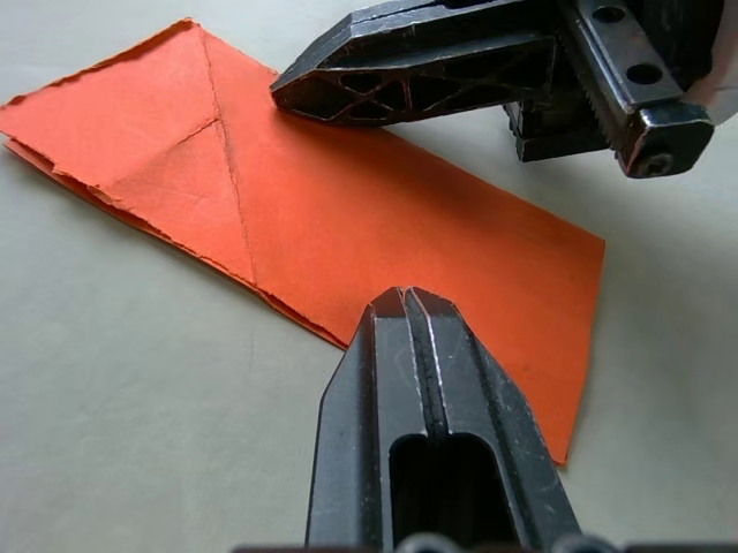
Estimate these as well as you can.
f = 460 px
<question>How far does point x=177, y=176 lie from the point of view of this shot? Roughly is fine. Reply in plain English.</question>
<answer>The camera is separated from point x=177, y=176 by 10 centimetres.</answer>
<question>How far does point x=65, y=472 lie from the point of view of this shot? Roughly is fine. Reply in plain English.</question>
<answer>The camera is separated from point x=65, y=472 by 8 centimetres.</answer>
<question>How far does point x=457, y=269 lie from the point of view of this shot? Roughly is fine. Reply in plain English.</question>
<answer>The camera is separated from point x=457, y=269 by 12 centimetres.</answer>
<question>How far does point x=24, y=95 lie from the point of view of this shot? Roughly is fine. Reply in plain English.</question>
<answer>The camera is separated from point x=24, y=95 by 12 centimetres.</answer>
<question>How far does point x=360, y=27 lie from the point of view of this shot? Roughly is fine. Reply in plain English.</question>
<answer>The camera is separated from point x=360, y=27 by 11 centimetres.</answer>
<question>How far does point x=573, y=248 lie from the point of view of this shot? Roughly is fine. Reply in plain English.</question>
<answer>The camera is separated from point x=573, y=248 by 14 centimetres.</answer>
